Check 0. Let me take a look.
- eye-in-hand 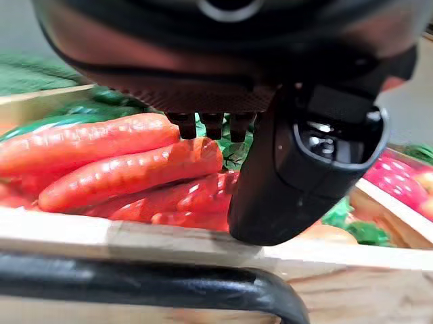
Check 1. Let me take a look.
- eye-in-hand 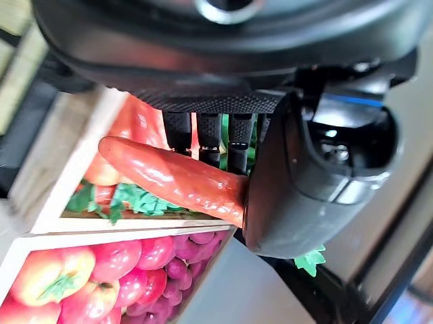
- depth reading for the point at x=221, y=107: 9.6cm
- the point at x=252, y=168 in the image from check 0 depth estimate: 7.1cm
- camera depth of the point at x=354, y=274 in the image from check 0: 11.5cm
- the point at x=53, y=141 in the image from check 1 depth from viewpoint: 17.8cm
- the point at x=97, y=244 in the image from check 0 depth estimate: 8.6cm
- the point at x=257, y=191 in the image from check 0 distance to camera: 6.9cm
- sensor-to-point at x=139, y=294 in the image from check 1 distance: 36.7cm
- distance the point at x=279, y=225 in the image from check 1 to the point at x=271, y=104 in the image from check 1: 5.2cm
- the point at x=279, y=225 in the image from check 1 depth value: 7.4cm
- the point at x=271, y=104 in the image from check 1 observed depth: 9.1cm
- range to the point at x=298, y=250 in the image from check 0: 10.6cm
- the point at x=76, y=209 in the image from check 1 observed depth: 20.1cm
